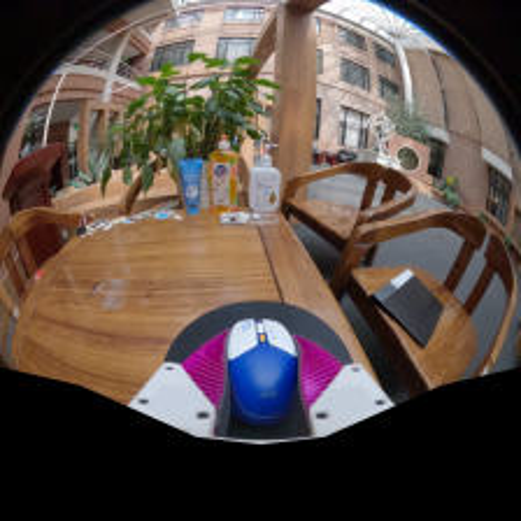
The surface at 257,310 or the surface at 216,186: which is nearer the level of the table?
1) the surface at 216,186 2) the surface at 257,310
2
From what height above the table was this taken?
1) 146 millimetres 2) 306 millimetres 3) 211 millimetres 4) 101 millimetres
3
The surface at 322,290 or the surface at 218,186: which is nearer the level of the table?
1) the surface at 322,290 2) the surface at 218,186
1
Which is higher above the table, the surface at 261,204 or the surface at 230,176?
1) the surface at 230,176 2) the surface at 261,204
1
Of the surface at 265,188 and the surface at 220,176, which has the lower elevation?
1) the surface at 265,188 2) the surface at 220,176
1
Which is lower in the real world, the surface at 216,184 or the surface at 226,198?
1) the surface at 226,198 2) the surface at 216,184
1
